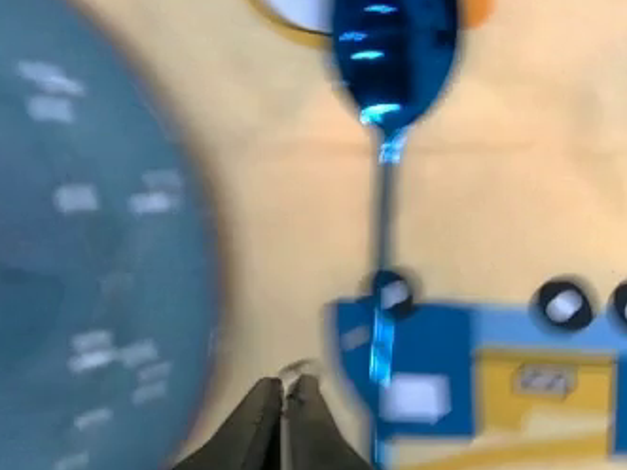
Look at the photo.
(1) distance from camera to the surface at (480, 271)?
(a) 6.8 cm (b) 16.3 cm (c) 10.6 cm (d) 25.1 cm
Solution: (d)
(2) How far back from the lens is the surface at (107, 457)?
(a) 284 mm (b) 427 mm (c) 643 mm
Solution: (a)
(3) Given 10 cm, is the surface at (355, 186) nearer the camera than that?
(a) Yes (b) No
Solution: (b)
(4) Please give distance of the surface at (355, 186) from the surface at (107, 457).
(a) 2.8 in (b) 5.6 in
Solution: (b)
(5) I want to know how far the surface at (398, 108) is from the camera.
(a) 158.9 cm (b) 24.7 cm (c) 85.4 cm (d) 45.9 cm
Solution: (b)
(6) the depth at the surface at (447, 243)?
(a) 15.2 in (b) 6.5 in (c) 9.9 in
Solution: (c)
